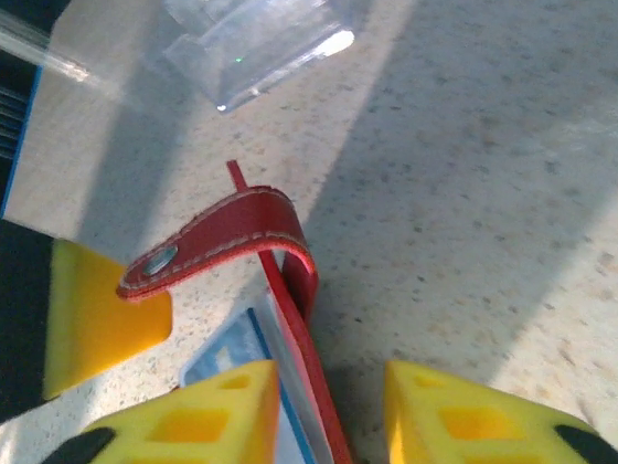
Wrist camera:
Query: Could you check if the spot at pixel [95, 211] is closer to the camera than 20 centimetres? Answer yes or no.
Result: No.
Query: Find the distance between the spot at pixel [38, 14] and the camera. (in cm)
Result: Roughly 72.5 centimetres.
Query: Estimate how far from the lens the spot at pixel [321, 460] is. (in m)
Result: Roughly 0.150 metres.
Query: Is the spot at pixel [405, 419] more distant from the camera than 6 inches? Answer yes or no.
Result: No.
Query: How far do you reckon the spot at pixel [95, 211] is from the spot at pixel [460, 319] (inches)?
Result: Roughly 13.4 inches.
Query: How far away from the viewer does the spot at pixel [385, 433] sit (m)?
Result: Roughly 0.144 metres.
